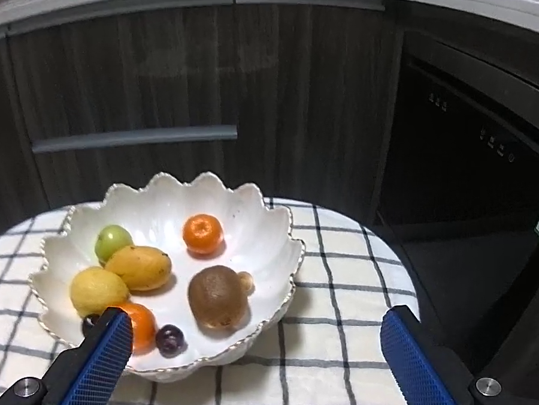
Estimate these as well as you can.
Question: With the gripper fingers opening to 2 cm, is the kiwi narrow enough to fit between them?
Answer: Nope.

Question: i want the white scalloped bowl at pixel <258, 244> where the kiwi at pixel <215, 293> is. how far left/right, up/down and forward/back in camera terms? Use cm. Count right and up and forward as positive.
Answer: -4.0, -3.7, -9.3

